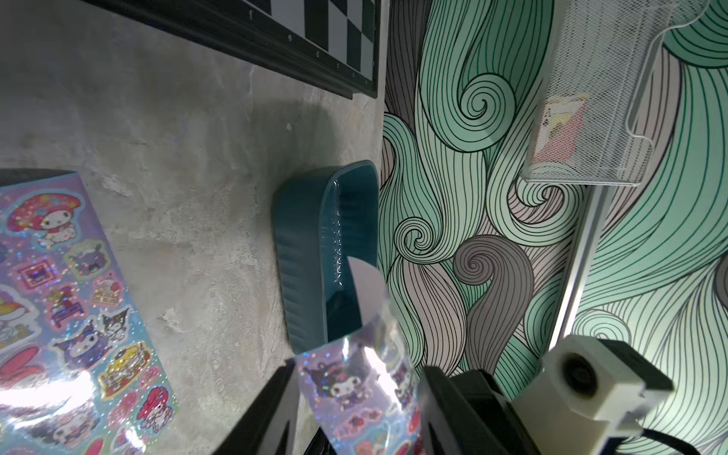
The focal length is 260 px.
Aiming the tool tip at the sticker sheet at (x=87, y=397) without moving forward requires 15.3cm left and 5.4cm down.
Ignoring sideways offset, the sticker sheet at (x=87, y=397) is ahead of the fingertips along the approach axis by 2.6cm.
